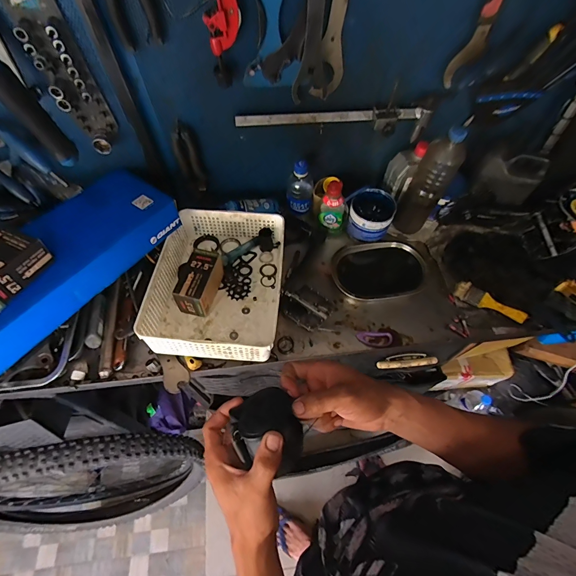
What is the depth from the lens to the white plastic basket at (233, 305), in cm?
69.3
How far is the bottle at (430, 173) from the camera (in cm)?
72.6
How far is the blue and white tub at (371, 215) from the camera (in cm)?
79.0
